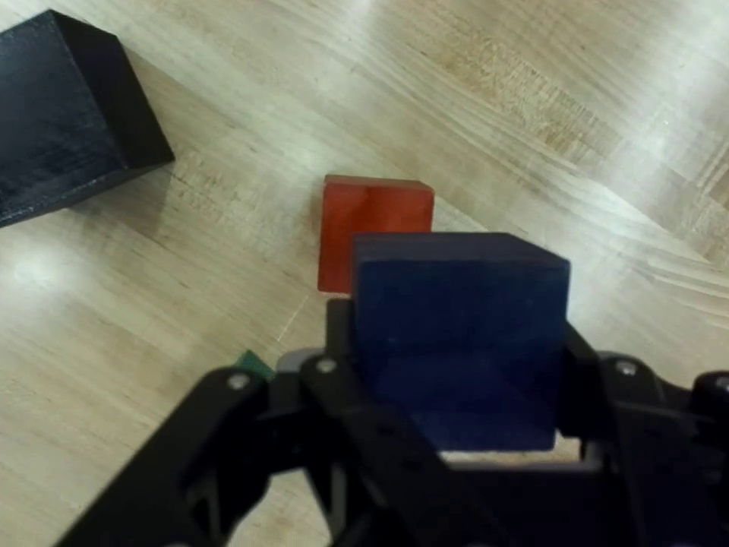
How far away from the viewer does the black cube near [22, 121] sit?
About 22.3cm from the camera.
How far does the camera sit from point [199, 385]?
Close to 11.2cm.
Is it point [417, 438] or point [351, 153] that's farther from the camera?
Point [351, 153].
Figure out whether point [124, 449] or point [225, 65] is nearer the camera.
Point [225, 65].
